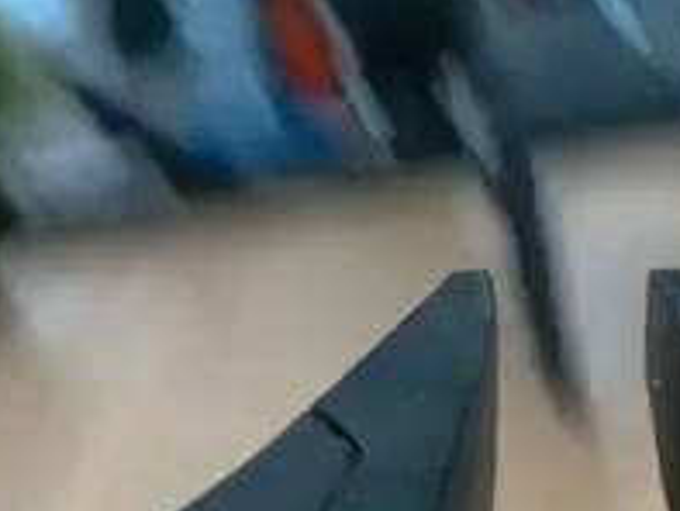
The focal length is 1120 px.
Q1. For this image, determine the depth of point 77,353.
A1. Its depth is about 590 millimeters.

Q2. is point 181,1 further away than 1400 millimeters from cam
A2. yes

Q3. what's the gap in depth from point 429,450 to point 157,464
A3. Roughly 408 millimeters.

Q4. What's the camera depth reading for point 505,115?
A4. 426 millimeters.

